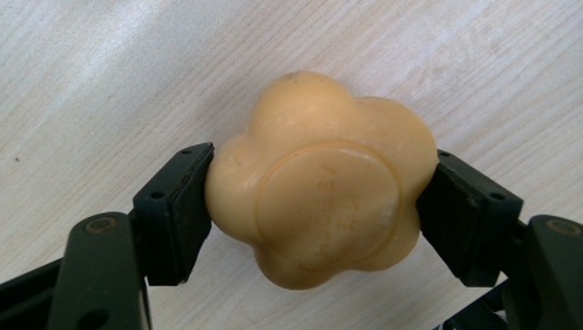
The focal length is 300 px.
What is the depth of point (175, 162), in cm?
8.4
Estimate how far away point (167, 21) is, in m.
0.104
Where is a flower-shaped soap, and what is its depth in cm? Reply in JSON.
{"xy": [318, 178], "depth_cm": 7.4}
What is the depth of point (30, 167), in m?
0.116
